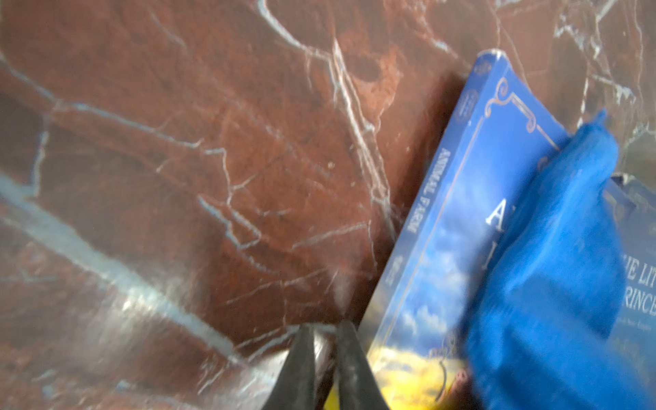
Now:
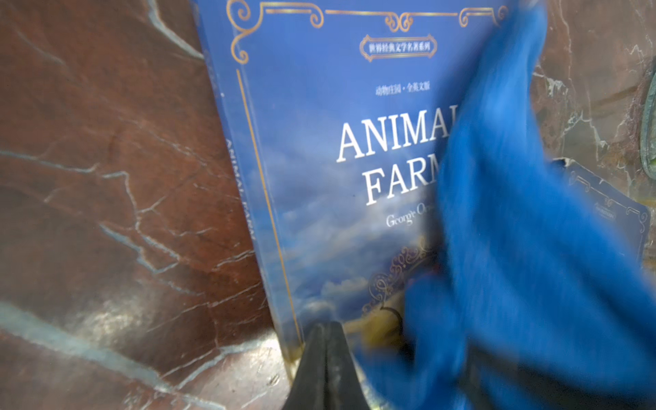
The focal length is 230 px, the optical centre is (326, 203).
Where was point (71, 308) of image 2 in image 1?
[167, 272]
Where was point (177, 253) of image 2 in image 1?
[259, 230]
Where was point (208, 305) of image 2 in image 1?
[281, 283]
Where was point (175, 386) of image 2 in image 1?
[245, 359]
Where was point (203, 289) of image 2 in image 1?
[277, 268]
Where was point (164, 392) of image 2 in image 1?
[235, 363]
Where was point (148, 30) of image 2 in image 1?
[256, 17]
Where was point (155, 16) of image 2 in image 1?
[263, 5]
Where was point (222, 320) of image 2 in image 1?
[291, 300]
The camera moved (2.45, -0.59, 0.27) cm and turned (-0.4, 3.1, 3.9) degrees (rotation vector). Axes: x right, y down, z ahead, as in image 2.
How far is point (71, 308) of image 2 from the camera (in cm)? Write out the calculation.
Match in image 1: (167, 272)
Lens distortion: small
Without the rotation = (167, 272) rotated by (0.4, -3.1, -3.9) degrees = (154, 284)
Parallax in x = 154 - 71 = 83 px
Pixels from centre = 154 - 326 = -172 px
Depth = (focal length * move right - pixels from centre * move ahead) / parallax = (230 * 2.45 - (-172) * 0.27) / 83 = (563.5 - (-46.44)) / 83 = 609.94 / 83 = 7.3 cm
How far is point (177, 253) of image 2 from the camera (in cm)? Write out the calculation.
Match in image 1: (259, 230)
Lens distortion: small
Without the rotation = (259, 230) rotated by (0.4, -3.1, -3.9) degrees = (247, 234)
Parallax in x = 247 - 177 = 70 px
Pixels from centre = 247 - 326 = -79 px
Depth = (focal length * move right - pixels from centre * move ahead) / parallax = (230 * 2.45 - (-79) * 0.27) / 70 = (563.5 - (-21.33)) / 70 = 584.83 / 70 = 8.4 cm
